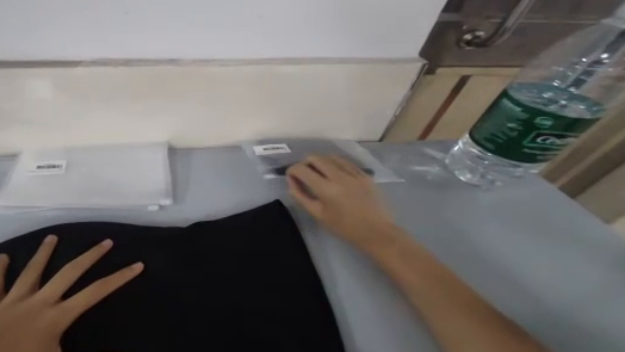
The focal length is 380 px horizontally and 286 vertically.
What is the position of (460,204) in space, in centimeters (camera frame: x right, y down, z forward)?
(18.9, 4.2, 59.6)

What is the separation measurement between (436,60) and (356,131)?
0.43 meters

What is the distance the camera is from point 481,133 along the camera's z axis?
0.58 m

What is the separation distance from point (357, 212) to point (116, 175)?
0.30 metres

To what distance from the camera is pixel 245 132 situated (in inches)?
22.38

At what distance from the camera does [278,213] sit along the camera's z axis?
1.547ft

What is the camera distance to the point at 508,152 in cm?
57.3

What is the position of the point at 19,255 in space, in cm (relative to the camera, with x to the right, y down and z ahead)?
(-29.6, 11.3, 34.9)

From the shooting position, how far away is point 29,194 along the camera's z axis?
41.0 cm

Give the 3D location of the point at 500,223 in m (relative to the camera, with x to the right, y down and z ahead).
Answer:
(0.231, 0.072, 0.591)

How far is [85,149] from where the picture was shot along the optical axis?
1.563 ft

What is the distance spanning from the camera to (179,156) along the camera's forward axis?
54.2 cm

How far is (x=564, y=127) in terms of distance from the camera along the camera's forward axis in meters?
0.53

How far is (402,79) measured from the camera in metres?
0.55
